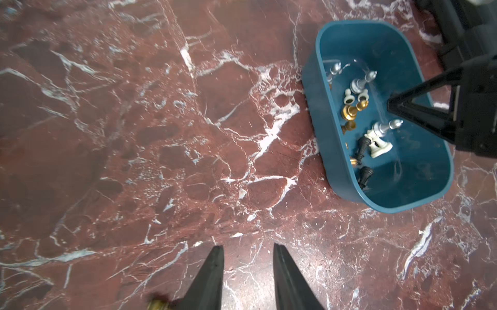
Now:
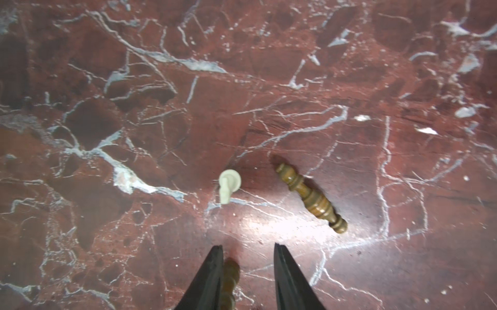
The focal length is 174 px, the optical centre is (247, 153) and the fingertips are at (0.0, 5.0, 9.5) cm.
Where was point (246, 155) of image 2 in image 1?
[123, 306]
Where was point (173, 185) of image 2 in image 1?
out of view
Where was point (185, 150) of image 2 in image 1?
out of view
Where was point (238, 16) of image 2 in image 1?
[98, 214]
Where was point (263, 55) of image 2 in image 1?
[121, 231]
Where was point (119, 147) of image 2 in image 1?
out of view
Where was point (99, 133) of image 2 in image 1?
out of view
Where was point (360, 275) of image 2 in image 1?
out of view
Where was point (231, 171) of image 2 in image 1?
out of view
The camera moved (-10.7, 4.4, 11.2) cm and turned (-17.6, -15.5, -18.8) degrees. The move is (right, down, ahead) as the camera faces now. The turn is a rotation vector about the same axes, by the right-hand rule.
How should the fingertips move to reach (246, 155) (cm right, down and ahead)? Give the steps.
Match in image 1: (123, 306)
Lens distortion: small
Without the rotation = (123, 306) rotated by (17.6, 15.5, 18.8) degrees = (173, 190)
Shift in x = 173 - 246 = -73 px
Pixels from centre = 173 - 247 = -74 px
Depth = (focal length * move right - pixels from centre * move ahead) / shift = (174 * (-10.7) - (-74) * 11.2) / (-73) = (-1861.8 - (-828.8)) / (-73) = -1033 / (-73) = 14.2 cm
Right of the camera = (x - centre x) * depth / focal length = (246 - 247) * 14.2 / 174 = -0.1 cm
Down from the camera = (y - centre y) * depth / focal length = (155 - 153) * 14.2 / 174 = 0.2 cm
Offset = (right, down, depth) - fingertips = (-0.1, 0.2, 14.2) - (0.0, 5.0, 9.5) = (-0.1, -4.8, 4.7) cm
Between the fingers? no
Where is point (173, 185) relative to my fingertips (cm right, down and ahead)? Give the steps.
Match in image 1: out of view, so can't triangulate
Estimated depth: about 15.2 cm
Right of the camera: about -6.5 cm
Down from the camera: about 2.6 cm
Offset = (right, down, depth) - fingertips = (-6.5, 2.6, 15.2) - (0.0, 5.0, 9.5) = (-6.5, -2.4, 5.7) cm
Between the fingers? no
